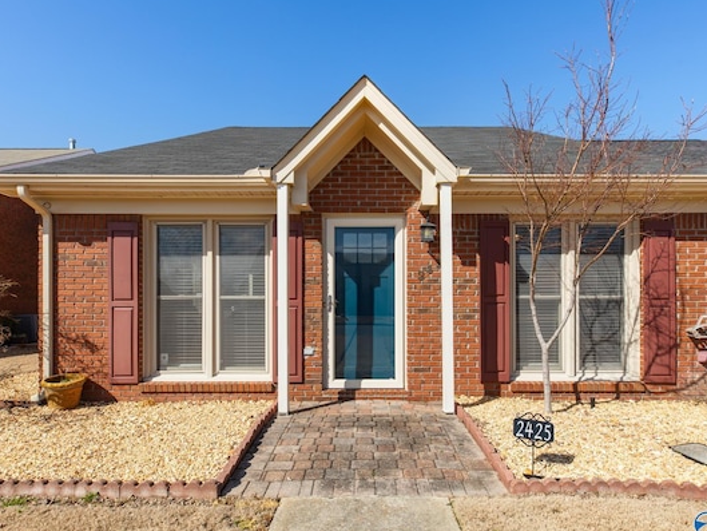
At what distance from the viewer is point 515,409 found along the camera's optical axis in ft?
16.5

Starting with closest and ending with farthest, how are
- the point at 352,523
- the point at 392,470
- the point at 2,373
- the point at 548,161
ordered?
1. the point at 352,523
2. the point at 392,470
3. the point at 548,161
4. the point at 2,373

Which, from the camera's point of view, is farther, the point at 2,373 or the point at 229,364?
the point at 2,373

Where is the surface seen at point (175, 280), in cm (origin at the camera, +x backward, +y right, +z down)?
(-580, -243, 20)

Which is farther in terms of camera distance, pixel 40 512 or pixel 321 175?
pixel 321 175

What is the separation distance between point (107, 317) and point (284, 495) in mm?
3694

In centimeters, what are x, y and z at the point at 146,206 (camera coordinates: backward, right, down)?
(-554, -270, -77)

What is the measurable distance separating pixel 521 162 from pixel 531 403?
9.92 feet

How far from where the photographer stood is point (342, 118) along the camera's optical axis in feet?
15.6

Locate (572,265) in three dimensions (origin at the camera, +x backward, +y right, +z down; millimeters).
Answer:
(-5559, 2939, -4)

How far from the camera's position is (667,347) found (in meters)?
5.39

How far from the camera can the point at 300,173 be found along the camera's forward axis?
5.00 meters

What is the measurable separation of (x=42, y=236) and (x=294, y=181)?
11.3 feet

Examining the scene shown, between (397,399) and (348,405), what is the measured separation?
0.66 m

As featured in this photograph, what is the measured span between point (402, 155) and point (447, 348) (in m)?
2.44

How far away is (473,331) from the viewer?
5467 millimetres

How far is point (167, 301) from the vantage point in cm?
581

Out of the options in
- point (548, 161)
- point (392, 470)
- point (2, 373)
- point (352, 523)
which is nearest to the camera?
point (352, 523)

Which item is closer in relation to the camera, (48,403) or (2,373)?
(48,403)

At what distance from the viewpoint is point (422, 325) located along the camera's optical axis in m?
5.49

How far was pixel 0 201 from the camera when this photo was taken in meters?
11.6

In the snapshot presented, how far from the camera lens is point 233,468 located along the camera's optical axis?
3.58 m

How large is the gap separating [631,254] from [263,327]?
5.08 metres
